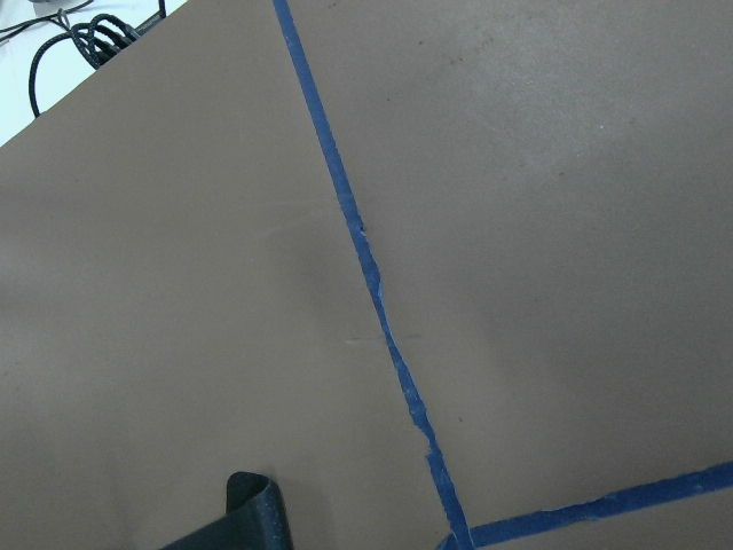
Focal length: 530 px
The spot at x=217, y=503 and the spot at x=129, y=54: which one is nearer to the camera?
the spot at x=217, y=503

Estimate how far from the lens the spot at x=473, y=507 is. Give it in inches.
10.9 inches

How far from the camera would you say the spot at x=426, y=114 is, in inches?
12.2 inches

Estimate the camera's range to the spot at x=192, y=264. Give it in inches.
14.6 inches

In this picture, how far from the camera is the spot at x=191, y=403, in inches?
14.2 inches

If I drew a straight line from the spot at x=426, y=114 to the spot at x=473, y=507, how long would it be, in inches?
8.6 inches

